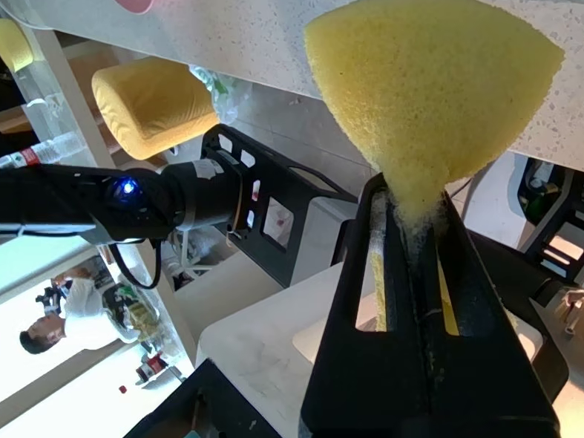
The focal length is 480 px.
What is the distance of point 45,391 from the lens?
3.55 m

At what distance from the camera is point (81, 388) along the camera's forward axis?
3.52 meters

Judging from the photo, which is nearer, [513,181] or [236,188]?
[236,188]

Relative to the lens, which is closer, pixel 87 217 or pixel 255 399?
pixel 255 399

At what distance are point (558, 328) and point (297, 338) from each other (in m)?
0.24

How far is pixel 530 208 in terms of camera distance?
1005 mm

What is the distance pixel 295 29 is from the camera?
41.4 cm

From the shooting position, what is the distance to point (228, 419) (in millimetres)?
296

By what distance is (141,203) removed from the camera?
0.57 m

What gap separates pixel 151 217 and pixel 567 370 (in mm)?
458

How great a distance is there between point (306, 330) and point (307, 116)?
1.60 metres

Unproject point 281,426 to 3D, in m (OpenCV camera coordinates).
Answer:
(-0.005, 0.121, 0.283)

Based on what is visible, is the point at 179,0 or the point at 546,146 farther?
the point at 179,0

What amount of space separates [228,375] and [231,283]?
5.854 feet

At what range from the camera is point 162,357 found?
1.75 metres

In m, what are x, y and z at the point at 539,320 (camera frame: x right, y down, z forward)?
(0.225, 0.093, 0.411)

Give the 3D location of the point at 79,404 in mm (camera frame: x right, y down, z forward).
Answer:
(-1397, 1233, 3419)

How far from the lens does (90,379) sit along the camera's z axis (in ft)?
11.70

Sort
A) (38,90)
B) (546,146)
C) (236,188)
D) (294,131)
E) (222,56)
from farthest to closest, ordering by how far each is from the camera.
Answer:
(294,131)
(38,90)
(236,188)
(222,56)
(546,146)

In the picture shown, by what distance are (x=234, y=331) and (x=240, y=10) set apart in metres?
0.30

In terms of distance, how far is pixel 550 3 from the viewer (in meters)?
0.24

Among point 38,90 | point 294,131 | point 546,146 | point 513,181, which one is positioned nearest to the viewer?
point 546,146

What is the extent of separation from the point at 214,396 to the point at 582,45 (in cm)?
29.6
